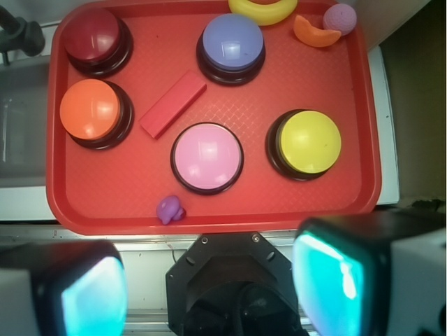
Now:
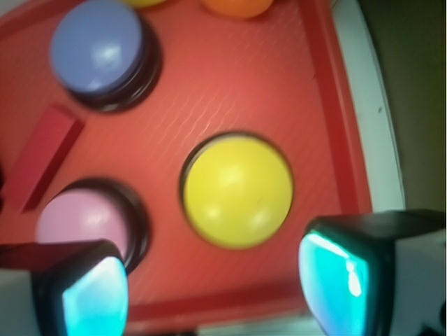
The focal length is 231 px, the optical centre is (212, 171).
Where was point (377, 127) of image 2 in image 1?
[385, 126]
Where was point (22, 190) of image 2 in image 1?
[157, 122]
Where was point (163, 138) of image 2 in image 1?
[258, 107]
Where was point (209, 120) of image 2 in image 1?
[289, 102]
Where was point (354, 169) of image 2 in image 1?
[372, 144]
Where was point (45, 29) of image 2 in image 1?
[183, 20]
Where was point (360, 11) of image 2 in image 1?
[381, 56]
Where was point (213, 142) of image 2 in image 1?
[298, 111]
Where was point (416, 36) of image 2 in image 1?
[414, 74]
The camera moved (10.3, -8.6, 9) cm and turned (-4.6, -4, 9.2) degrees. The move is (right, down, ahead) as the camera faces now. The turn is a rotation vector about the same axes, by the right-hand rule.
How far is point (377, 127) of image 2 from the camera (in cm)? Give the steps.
Same point in image 1: (385, 126)
Lens distortion: too large to triangulate
Depth by eye ~ 18.7 cm
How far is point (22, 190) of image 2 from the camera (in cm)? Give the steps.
Same point in image 1: (157, 122)
Lens distortion: too large to triangulate
Depth by eye ~ 18.1 cm
